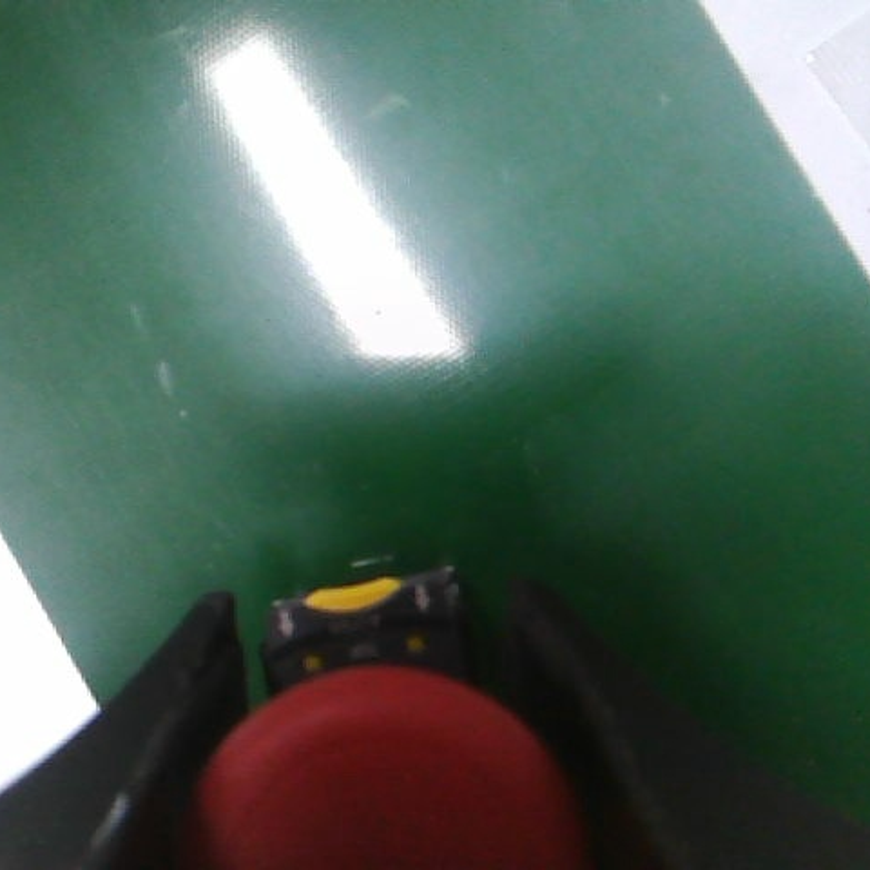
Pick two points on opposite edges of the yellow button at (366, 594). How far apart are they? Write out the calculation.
Real size ~ 1.1 cm
Edges: (309, 605), (400, 588)
Apparent size = sqrt((400 - 309)**2 + (605 - 588)**2) = 93 px
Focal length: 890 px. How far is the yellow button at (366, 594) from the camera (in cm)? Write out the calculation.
Depth = focal length * real size / apparent size = 890 * 1.1 / 93 = 10.5 cm
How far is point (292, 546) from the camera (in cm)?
15.5
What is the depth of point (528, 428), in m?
0.15
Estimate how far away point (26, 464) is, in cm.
15.8
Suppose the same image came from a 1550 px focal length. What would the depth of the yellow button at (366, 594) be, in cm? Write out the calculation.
Depth = focal length * real size / apparent size = 1550 * 1.1 / 93 = 18.3 cm
